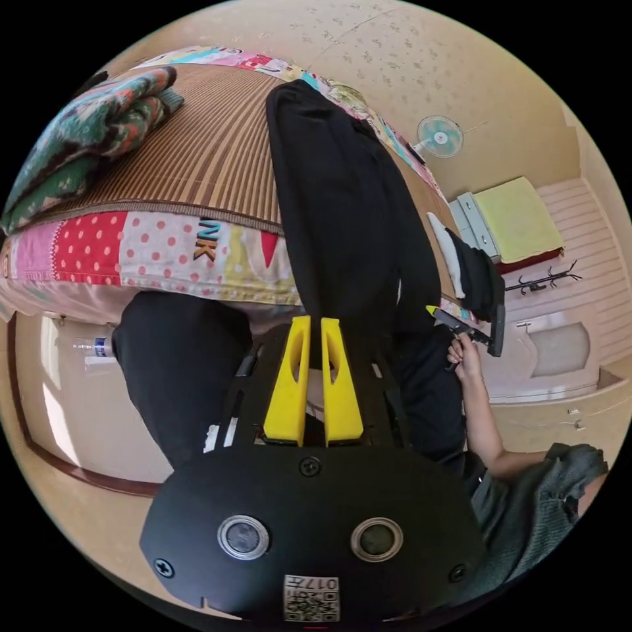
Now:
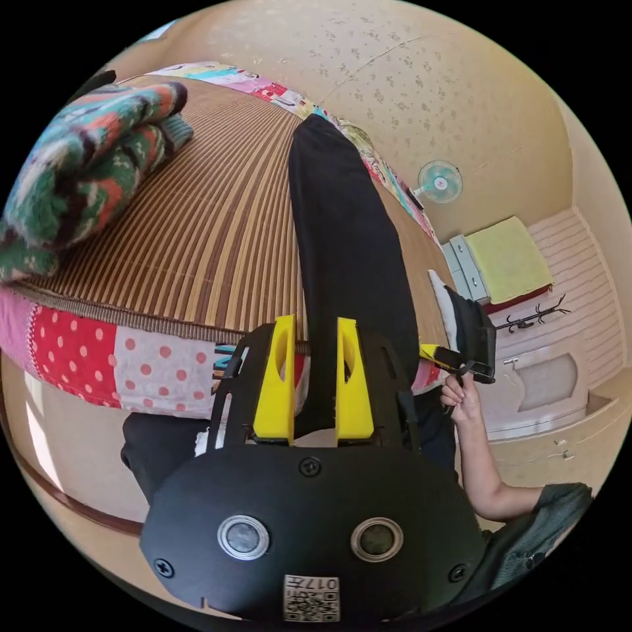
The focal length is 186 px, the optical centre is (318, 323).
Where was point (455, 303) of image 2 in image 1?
[459, 248]
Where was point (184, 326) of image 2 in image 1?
[177, 205]
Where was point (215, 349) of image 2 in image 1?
[199, 223]
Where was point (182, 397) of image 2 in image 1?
[169, 261]
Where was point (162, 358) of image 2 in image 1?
[158, 229]
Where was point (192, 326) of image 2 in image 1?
[183, 206]
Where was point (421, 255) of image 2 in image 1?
[419, 199]
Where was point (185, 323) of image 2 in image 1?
[178, 203]
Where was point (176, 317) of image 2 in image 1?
[172, 200]
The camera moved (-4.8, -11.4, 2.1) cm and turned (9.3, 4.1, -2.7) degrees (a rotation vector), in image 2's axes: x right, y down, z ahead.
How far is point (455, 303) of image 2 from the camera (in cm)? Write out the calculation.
Same point in image 1: (459, 248)
Lens distortion: too large to triangulate
Depth ≈ 70.5 cm
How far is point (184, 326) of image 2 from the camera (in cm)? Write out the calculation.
Same point in image 1: (177, 205)
Lens distortion: too large to triangulate
Depth ≈ 13.2 cm
